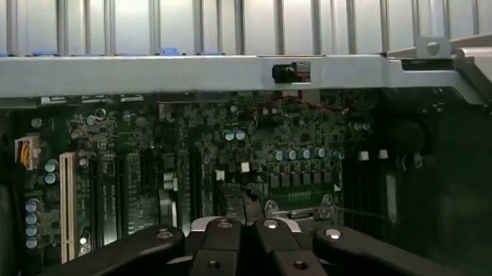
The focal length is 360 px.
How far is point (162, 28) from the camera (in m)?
0.330
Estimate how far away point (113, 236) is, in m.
0.293
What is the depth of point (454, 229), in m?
0.271
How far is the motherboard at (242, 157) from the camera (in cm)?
31.5
